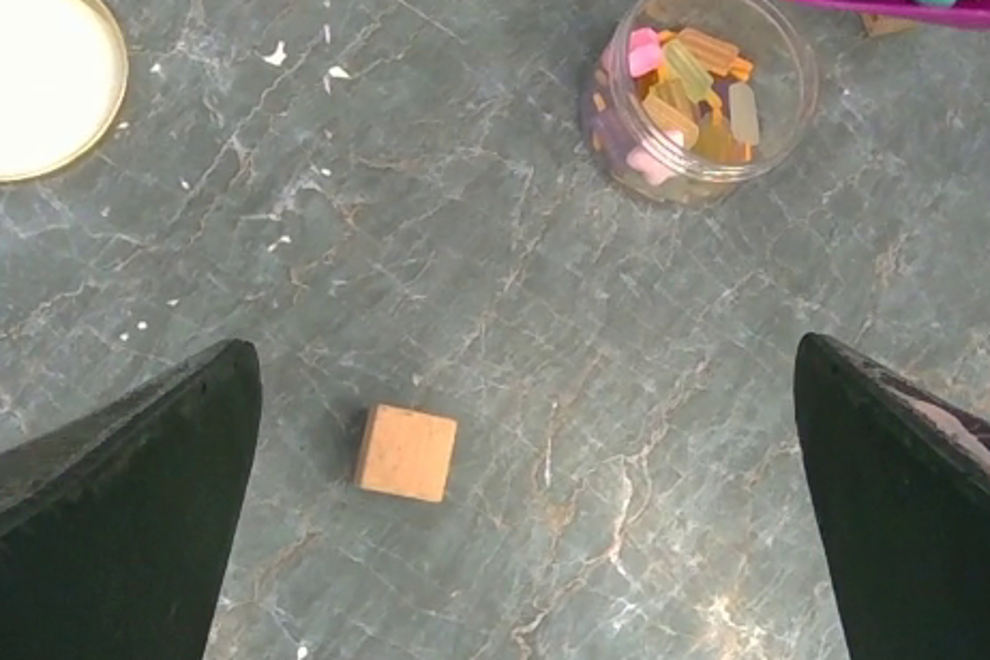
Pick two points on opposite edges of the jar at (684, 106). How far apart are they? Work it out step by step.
Actual span ≈ 10.2 cm
Edge pixels: (613, 178), (778, 13)
Span in the image = √((778 - 613)² + (178 - 13)²) = 233 px
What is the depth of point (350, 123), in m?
0.38
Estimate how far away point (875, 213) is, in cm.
43.1
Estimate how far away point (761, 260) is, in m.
0.41
